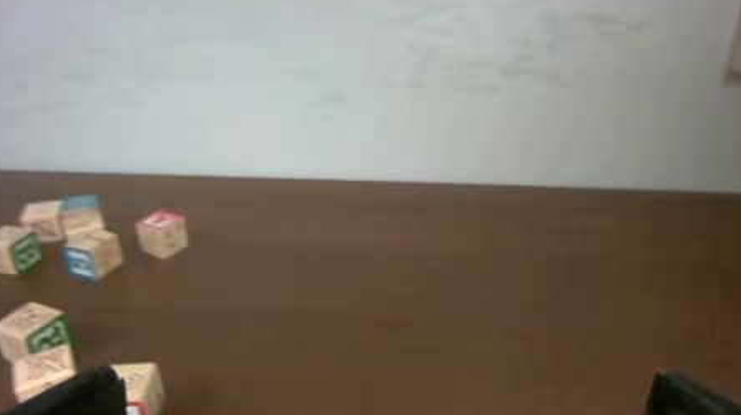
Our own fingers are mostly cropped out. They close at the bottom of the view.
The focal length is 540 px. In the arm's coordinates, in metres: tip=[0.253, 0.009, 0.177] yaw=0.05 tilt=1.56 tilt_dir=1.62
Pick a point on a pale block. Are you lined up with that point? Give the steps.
Pale block: at (163, 226)
Where the gripper would land if lowered straight down: below the picture
Error right in the picture ~ -0.200 m
Error up in the picture ~ 0.355 m
Picture right, in the arm's axes = (cos(yaw), sin(yaw)) = (cos(0.05), sin(0.05)) = (0.999, 0.050)
Picture up, in the arm's axes = (-sin(yaw), cos(yaw)) = (-0.050, 0.999)
Move = error right * picture right + error up * picture up = -0.200 * (0.999, 0.050) + 0.355 * (-0.050, 0.999) = (-0.218, 0.345) m
Target = tip + move = (0.253, 0.009) + (-0.218, 0.345) = (0.035, 0.354) m
Distance to move = sqrt((-0.218)**2 + 0.345**2) = 0.408 m
Lined up (within 0.02 m)? 0.408 >= 0.02, so no
